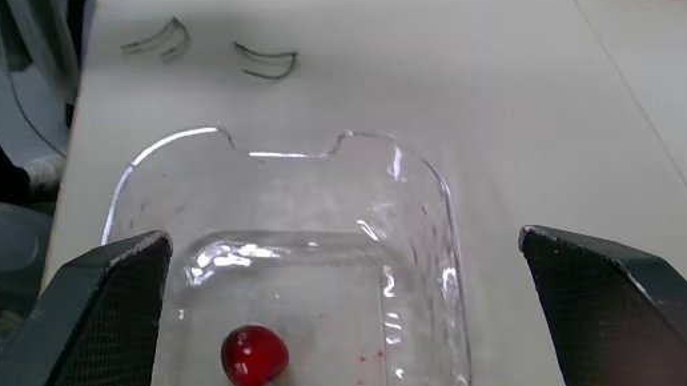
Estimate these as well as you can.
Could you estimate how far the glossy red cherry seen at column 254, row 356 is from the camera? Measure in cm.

about 23.8 cm

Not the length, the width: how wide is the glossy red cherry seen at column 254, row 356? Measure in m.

about 0.028 m

